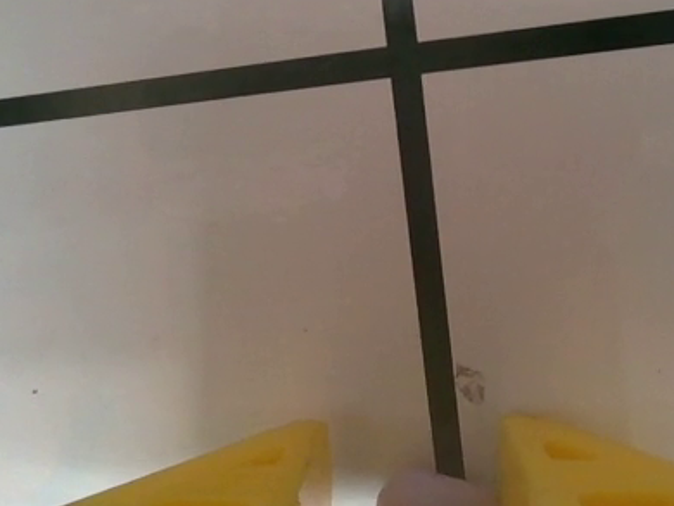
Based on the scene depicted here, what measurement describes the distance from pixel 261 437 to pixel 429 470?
0.085 feet

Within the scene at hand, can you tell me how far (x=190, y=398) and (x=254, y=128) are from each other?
4.1 cm

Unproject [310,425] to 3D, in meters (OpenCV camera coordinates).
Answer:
(-0.003, 0.022, 0.089)

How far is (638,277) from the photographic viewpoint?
0.084 meters

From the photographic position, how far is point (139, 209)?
10.0 centimetres

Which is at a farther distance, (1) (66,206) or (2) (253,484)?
(1) (66,206)

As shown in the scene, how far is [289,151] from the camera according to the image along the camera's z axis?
92 millimetres

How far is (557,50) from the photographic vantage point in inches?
3.17

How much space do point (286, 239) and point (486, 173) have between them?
29 millimetres

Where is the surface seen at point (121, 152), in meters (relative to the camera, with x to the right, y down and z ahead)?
(-0.030, -0.014, 0.098)

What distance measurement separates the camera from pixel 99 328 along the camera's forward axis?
0.106m

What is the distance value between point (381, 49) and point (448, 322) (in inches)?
1.46

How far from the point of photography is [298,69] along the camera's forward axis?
8.9 cm

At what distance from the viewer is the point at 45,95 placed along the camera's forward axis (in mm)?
99

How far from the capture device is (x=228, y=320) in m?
0.100

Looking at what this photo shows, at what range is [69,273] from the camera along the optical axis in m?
0.105

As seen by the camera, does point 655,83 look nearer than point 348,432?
Yes

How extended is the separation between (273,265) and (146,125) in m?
0.026

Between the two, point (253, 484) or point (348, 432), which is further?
point (348, 432)

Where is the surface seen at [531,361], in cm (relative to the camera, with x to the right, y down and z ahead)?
(2.6, 1.4, 9.0)

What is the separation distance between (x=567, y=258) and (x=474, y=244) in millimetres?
12
